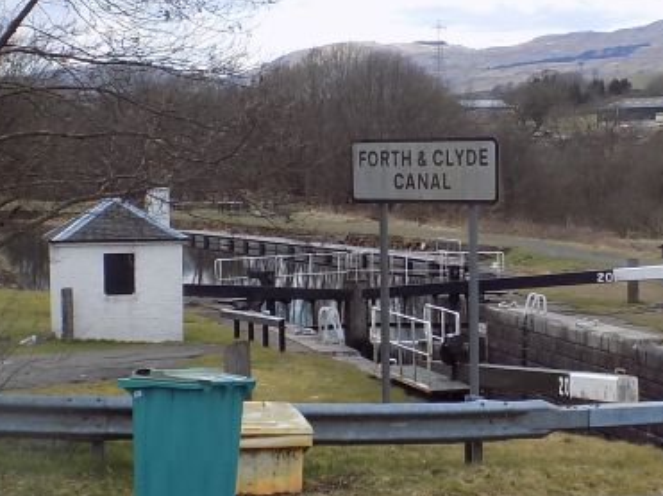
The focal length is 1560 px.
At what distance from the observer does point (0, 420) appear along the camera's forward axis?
11023mm

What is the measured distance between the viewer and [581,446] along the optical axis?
1254cm

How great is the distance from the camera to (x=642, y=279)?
3557cm

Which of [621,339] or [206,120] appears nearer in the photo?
[206,120]

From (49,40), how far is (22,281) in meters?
41.0

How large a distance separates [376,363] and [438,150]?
1509 cm

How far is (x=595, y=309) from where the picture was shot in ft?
101

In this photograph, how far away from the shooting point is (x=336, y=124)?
86.6 feet

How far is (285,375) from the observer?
69.7 ft

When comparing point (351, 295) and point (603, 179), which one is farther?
point (603, 179)

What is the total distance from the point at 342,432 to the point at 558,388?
1055 centimetres

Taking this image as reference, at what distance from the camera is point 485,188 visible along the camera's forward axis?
10.8 metres

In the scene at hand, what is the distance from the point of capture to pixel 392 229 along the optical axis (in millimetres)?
58210

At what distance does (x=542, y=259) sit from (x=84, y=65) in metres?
32.8

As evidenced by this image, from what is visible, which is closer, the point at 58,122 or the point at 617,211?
the point at 58,122

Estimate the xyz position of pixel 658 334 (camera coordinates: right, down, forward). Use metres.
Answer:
(5.01, 1.34, 23.60)

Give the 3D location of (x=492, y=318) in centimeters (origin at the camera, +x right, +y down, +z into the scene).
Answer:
(312, 138, 3016)

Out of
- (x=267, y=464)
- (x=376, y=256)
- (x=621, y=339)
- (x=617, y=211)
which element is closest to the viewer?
(x=267, y=464)

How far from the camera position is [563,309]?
3055cm

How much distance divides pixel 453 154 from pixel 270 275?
32.0 meters

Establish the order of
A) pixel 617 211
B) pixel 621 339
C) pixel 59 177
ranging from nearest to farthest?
pixel 59 177, pixel 621 339, pixel 617 211

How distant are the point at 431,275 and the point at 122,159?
27269 millimetres

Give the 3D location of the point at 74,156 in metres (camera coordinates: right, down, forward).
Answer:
(-1.99, -0.72, 12.43)
